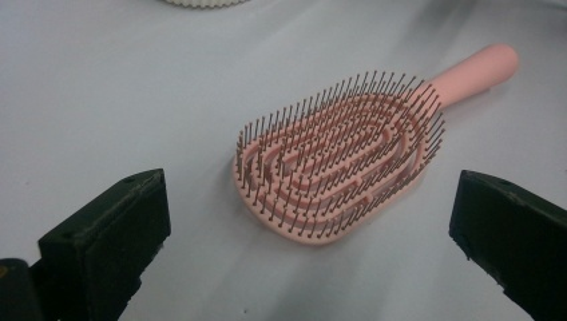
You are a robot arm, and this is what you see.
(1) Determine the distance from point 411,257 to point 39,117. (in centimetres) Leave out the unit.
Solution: 22.4
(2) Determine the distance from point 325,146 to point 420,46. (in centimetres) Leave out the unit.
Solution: 15.8
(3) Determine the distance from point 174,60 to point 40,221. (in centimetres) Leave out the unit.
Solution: 12.8
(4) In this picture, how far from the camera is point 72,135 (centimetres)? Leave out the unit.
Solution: 16.5
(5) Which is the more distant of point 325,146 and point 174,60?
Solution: point 174,60
